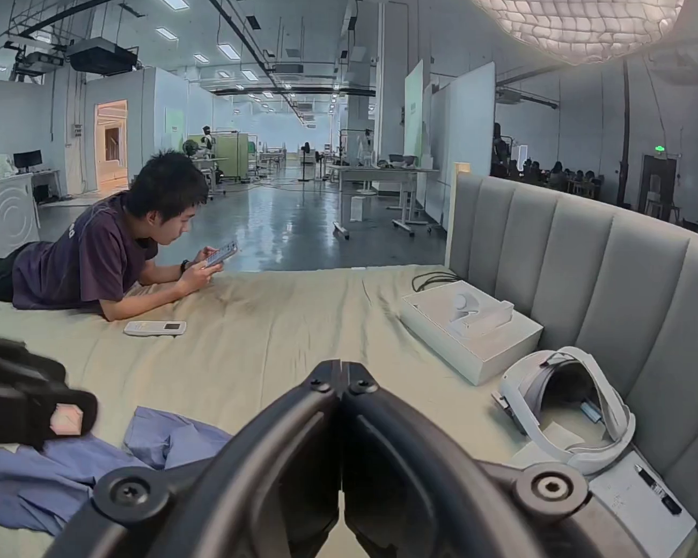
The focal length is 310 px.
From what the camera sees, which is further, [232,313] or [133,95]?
[133,95]

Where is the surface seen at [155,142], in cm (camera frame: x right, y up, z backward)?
(-433.0, 289.8, -541.8)

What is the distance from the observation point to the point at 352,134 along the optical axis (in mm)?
6111

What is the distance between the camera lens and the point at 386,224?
12.403ft

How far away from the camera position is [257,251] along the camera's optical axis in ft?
8.996

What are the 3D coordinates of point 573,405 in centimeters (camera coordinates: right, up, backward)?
(42.1, -25.5, -45.3)

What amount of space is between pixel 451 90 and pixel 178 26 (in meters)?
6.296

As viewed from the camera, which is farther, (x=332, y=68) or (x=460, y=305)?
(x=332, y=68)

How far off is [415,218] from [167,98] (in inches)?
243.68

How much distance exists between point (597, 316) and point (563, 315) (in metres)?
0.093

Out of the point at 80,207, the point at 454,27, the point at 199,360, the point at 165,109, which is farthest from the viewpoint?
the point at 165,109

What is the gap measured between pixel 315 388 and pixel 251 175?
6852 millimetres

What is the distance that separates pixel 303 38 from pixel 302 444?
788.4cm

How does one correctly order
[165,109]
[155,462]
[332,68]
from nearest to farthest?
1. [155,462]
2. [165,109]
3. [332,68]

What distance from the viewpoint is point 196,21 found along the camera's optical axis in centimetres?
448.4

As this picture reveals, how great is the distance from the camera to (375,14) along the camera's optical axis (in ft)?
15.685

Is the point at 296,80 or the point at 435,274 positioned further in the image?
the point at 296,80

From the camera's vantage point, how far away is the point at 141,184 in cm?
64.7

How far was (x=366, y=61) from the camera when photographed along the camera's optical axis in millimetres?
5778

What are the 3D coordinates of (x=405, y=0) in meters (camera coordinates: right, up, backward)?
(1.200, 5.370, -4.213)

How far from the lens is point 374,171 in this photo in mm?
3038

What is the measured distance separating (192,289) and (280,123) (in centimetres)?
655.9

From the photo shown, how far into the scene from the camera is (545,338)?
59.2 cm
